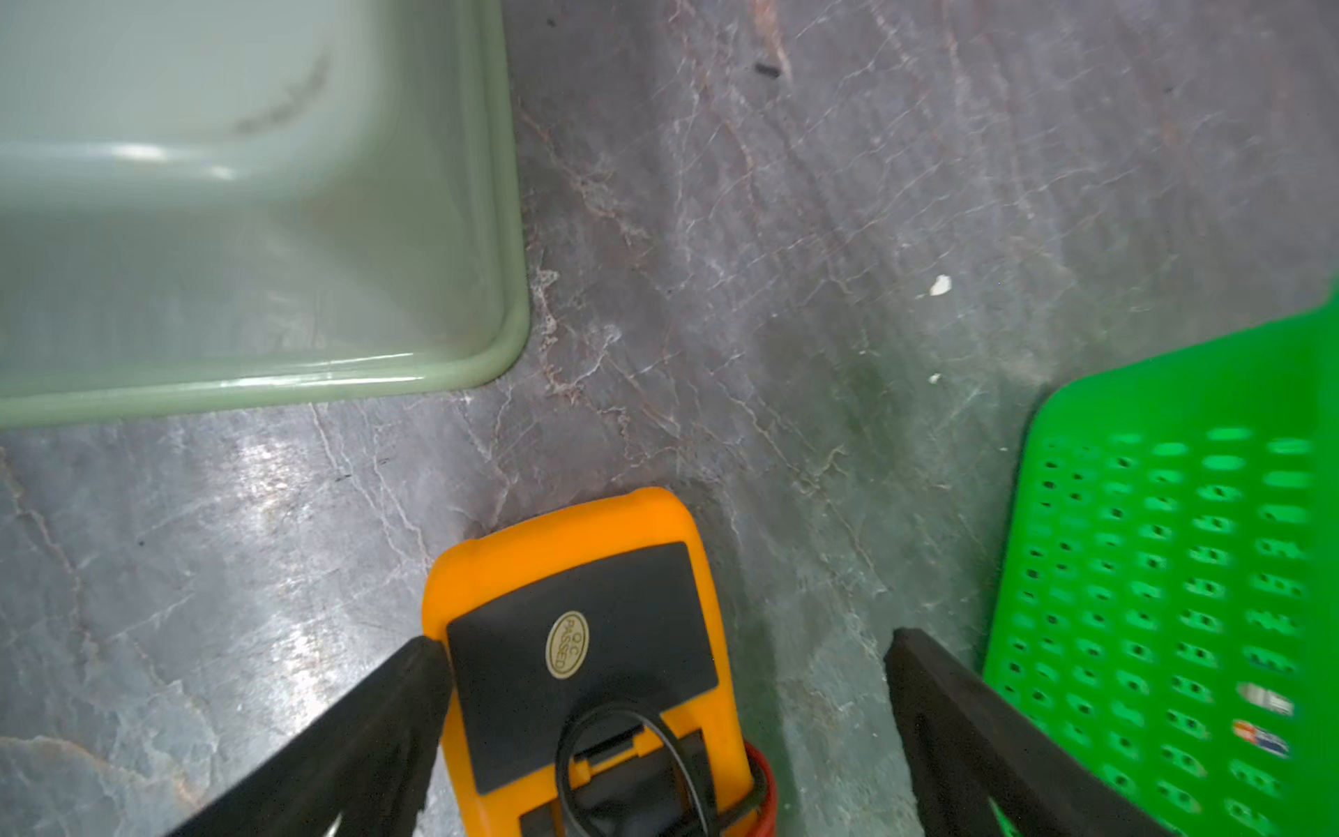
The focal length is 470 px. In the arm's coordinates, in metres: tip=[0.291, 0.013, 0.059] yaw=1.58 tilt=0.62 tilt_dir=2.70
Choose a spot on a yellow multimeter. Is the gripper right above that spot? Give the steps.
Yellow multimeter: at (579, 572)
Spot straight below the gripper: (652, 638)
Offset right in the picture ~ -0.016 m
Offset up in the picture ~ 0.015 m
Picture right, in the arm's axes = (cos(yaw), sin(yaw)) = (cos(1.58), sin(1.58)) = (-0.009, 1.000)
Picture up, in the arm's axes = (-sin(yaw), cos(yaw)) = (-1.000, -0.009)
Move = offset right * picture right + offset up * picture up = -0.016 * (-0.009, 1.000) + 0.015 * (-1.000, -0.009) = (-0.015, -0.016) m
New position = tip + move = (0.291, 0.013) + (-0.015, -0.016) = (0.276, -0.003) m
Distance to move = sqrt((-0.015)**2 + (-0.016)**2) = 0.022 m
Lined up (within 0.02 m)? 0.022 >= 0.02, so no
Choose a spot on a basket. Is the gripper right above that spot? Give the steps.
Basket: at (1160, 552)
Spot straight below the gripper: (652, 638)
Offset right in the picture ~ 0.136 m
Offset up in the picture ~ 0.014 m
Picture right, in the arm's axes = (cos(yaw), sin(yaw)) = (cos(1.58), sin(1.58)) = (-0.009, 1.000)
Picture up, in the arm's axes = (-sin(yaw), cos(yaw)) = (-1.000, -0.009)
Move = offset right * picture right + offset up * picture up = 0.136 * (-0.009, 1.000) + 0.014 * (-1.000, -0.009) = (-0.015, 0.136) m
New position = tip + move = (0.291, 0.013) + (-0.015, 0.136) = (0.276, 0.149) m
Distance to move = sqrt((-0.015)**2 + 0.136**2) = 0.137 m
Lined up (within 0.02 m)? 0.137 >= 0.02, so no
